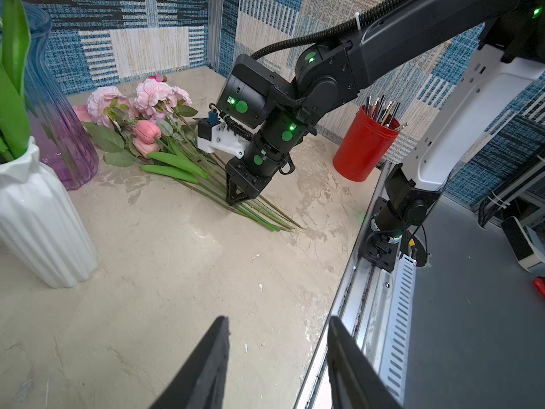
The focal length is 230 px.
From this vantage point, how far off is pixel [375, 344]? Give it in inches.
14 in.

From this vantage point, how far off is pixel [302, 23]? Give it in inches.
26 in.

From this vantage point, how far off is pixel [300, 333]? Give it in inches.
13 in.

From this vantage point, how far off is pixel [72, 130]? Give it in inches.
14 in.

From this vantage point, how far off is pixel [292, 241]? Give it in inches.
17 in.

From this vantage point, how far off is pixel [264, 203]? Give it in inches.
19 in.

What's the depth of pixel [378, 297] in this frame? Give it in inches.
16 in.

